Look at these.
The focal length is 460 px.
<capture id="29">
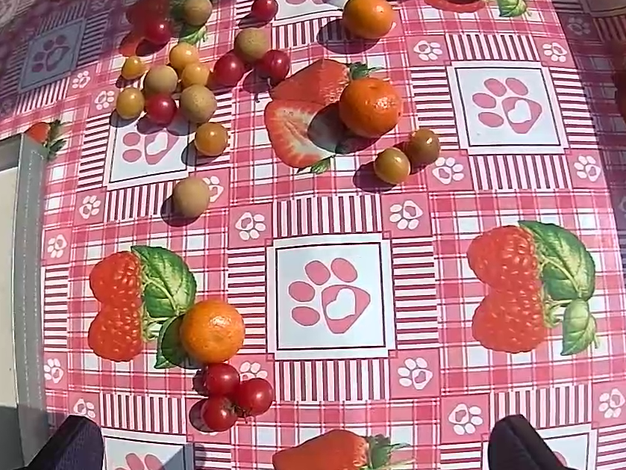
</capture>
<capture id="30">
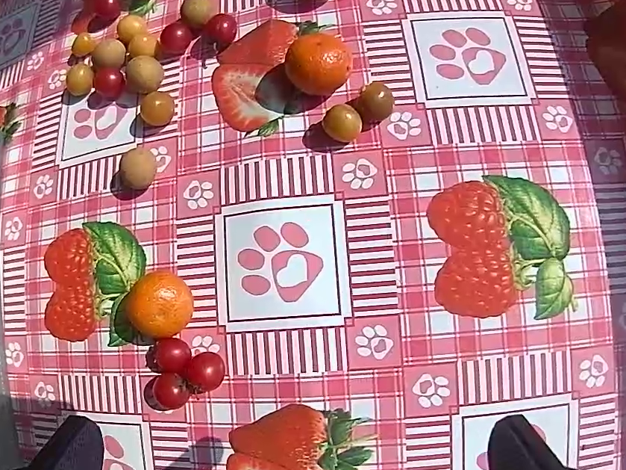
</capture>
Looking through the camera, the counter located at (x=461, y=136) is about 247 mm away.
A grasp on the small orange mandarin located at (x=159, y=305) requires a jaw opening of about 36 mm.
